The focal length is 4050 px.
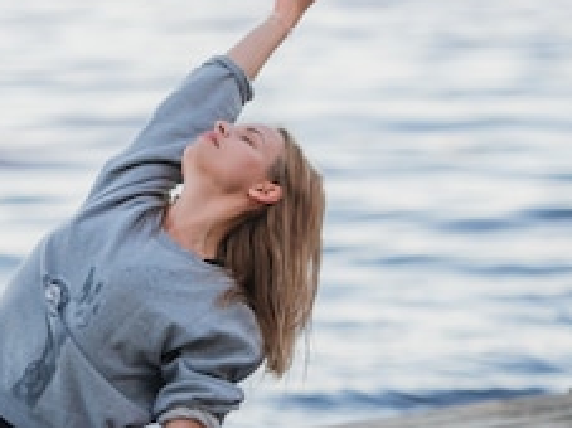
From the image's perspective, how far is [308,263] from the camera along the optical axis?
6.86m

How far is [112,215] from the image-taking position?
6.88 metres

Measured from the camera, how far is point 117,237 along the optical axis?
680cm

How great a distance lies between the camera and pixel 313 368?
54.8 feet

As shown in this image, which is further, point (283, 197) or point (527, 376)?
point (527, 376)

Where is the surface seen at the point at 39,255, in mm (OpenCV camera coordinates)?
(-421, 71, 6902)

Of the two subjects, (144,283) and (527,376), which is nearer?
(144,283)

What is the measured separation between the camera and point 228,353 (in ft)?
22.0

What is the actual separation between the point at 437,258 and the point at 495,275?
1196mm

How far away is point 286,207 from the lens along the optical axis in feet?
22.2

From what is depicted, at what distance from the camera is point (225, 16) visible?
154 feet

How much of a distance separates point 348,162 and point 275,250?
22.0 meters

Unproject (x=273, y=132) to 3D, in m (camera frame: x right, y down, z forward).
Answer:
(-0.02, -0.14, 6.83)

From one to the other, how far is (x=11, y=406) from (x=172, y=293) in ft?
1.15

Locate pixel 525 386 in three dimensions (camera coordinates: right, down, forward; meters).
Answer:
(0.97, 0.70, 16.42)

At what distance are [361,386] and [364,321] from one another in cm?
256

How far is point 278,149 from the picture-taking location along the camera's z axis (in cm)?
675

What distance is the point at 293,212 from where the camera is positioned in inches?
267

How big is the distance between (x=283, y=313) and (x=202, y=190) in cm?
25

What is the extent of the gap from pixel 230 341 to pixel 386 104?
2784cm
